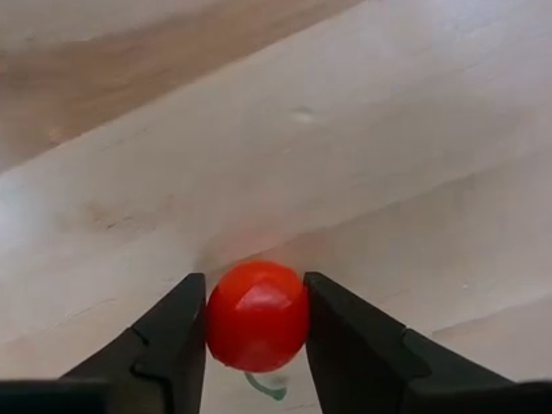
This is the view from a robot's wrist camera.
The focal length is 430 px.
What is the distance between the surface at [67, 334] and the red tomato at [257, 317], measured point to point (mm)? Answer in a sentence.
The distance separating the surface at [67, 334] and the red tomato at [257, 317] is roughly 56mm.
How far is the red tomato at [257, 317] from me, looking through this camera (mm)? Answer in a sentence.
The red tomato at [257, 317] appears at a camera distance of 94mm.
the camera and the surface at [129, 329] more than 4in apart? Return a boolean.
False
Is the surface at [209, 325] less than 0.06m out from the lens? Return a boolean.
False
